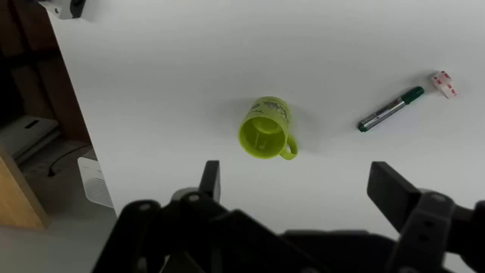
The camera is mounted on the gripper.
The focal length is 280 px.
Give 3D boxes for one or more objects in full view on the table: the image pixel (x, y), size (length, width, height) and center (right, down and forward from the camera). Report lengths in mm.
green mug: [264, 133]; [118, 98, 99]; [59, -13, 528] mm

